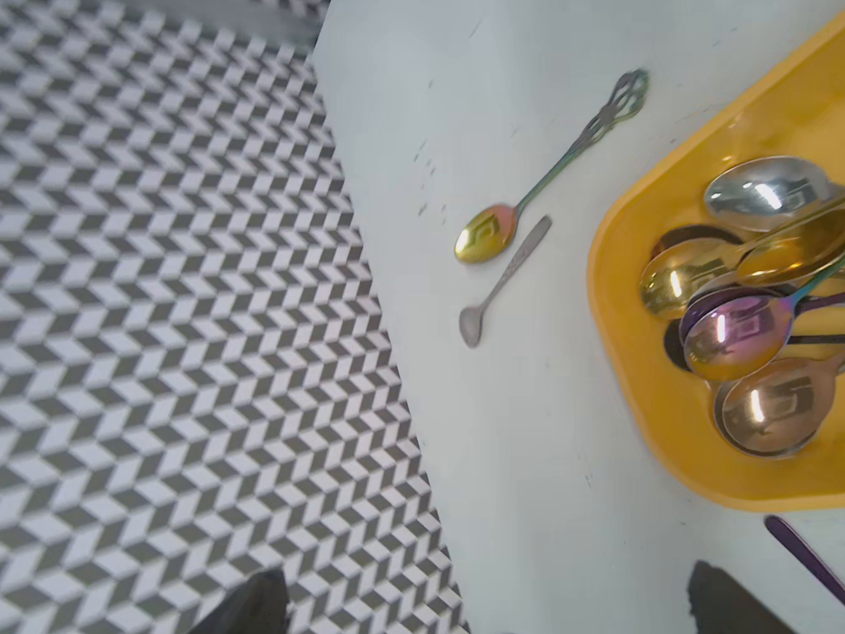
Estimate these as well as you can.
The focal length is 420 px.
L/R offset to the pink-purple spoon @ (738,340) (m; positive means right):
0.141
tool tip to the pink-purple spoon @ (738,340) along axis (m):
0.136
